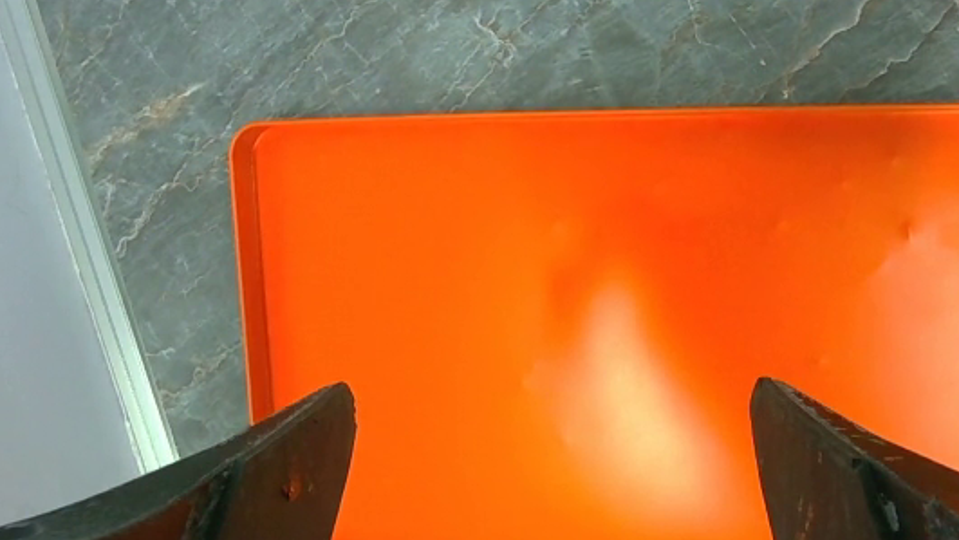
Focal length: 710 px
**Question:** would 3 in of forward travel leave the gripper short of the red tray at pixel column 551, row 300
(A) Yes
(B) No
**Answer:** A

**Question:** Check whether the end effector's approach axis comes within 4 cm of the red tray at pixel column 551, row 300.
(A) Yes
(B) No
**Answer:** B

